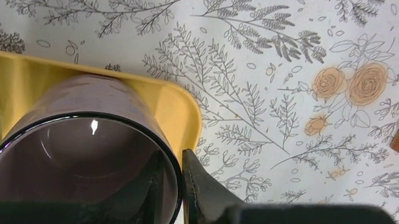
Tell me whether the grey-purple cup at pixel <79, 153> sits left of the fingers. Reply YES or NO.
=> YES
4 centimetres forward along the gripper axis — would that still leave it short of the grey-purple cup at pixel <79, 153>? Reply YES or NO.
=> NO
